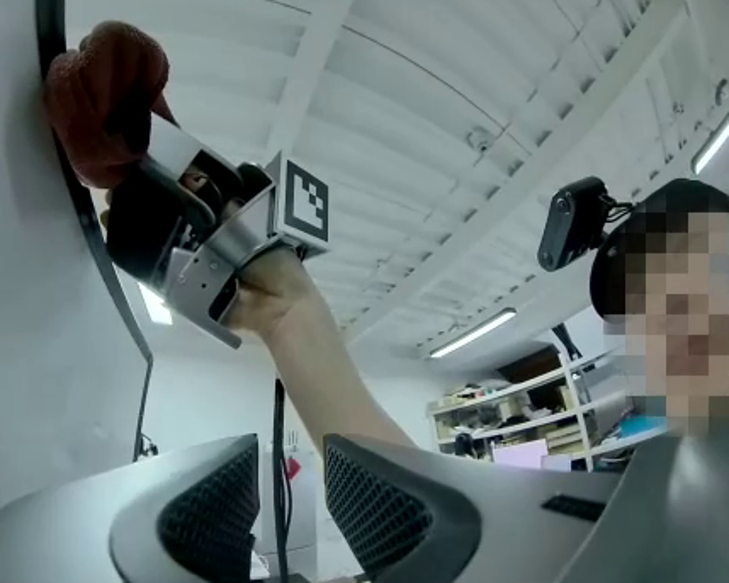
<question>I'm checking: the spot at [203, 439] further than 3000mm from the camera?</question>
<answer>no</answer>
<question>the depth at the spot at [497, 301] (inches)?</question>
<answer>About 126.5in from the camera.</answer>
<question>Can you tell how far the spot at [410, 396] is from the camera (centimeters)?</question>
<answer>Looks like 351.1cm.</answer>
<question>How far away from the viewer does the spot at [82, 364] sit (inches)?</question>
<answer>Around 4.9in.</answer>
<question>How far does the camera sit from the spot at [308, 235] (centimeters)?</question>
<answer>19.3cm, roughly.</answer>
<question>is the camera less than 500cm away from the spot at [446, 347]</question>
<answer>yes</answer>
